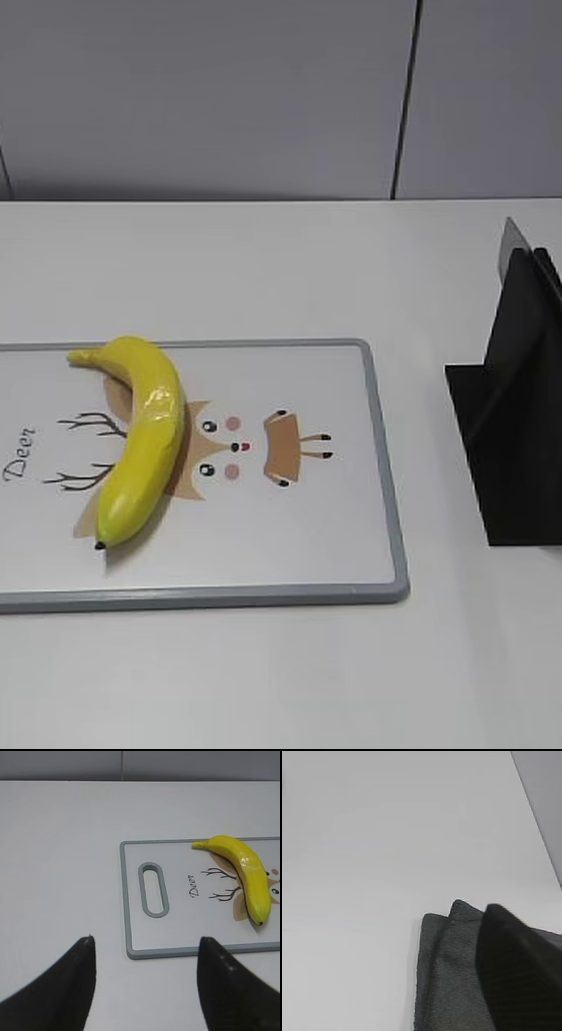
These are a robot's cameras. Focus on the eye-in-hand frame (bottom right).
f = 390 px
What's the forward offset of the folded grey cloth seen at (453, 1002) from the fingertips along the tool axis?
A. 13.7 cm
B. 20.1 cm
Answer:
A
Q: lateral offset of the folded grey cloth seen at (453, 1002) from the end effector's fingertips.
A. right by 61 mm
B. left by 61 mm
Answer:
A
